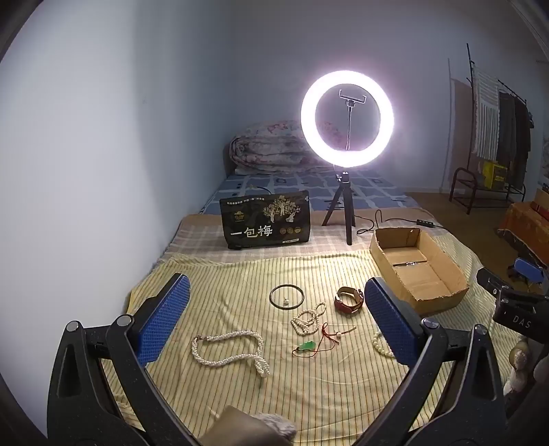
Q: How far apart, point to point, are the point at (384, 168) and the point at (224, 295)?
a. 1.93 m b. 2.85 m
A: a
Q: The point at (296, 65) nearer to the lens than the point at (445, 156)?
a. Yes b. No
A: a
Q: what is distance of the point at (354, 171) to the camera
a. 0.58 m b. 2.18 m c. 1.40 m d. 0.90 m
A: c
Q: Which one is closer to the lens, the point at (267, 208) or the point at (224, 295), in this image?
a. the point at (267, 208) b. the point at (224, 295)
A: b
Q: What depth does the camera see the point at (384, 168) at?
a. 0.87 m b. 3.80 m c. 0.42 m d. 1.82 m
A: d
Q: Depth reading at the point at (120, 258)?
a. 0.20 m b. 0.37 m
A: b
